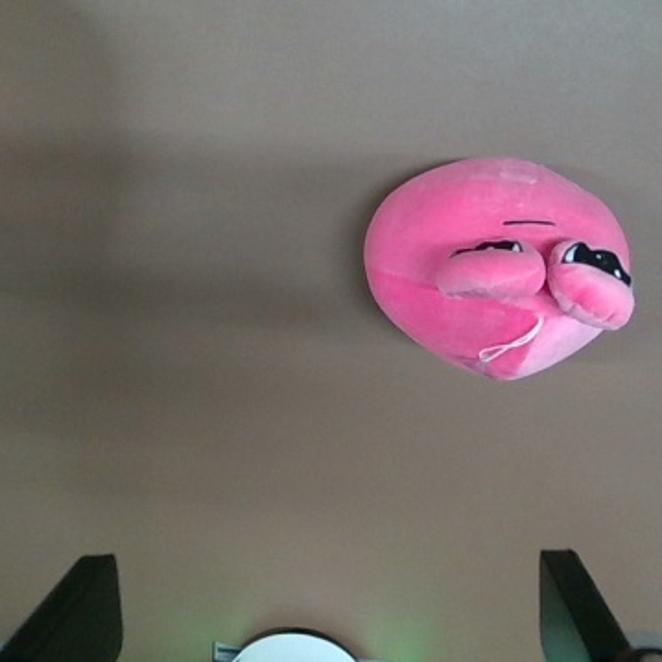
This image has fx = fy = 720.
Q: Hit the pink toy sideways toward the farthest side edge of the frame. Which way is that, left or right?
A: left
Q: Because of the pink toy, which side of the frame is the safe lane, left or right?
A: left
